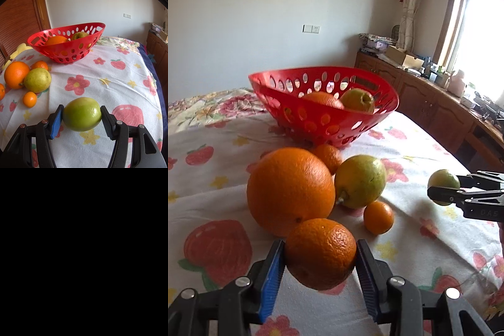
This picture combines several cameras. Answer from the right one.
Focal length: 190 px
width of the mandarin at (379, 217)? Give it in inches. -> 1.4 inches
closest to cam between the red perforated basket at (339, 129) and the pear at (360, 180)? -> The pear
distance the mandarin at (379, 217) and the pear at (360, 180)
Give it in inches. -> 1.7 inches
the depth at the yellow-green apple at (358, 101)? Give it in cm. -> 27.1 centimetres
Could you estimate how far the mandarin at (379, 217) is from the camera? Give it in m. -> 0.191 metres
